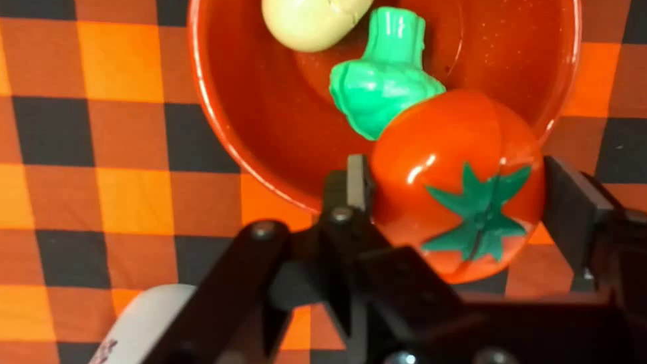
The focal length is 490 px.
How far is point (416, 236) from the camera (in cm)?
14.4
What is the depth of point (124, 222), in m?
0.290
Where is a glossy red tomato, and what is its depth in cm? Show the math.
Location: (455, 157)
Opposite edges: (384, 129), (530, 232)
Size in pixels = sqrt((530 - 384)^2 + (232 - 129)^2) = 179 px
Physical size: about 5.5 cm
Distance from the camera = focal length * physical size / size in pixels = 490 * 5.5 / 179 = 15.1 cm
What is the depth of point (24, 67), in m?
0.263
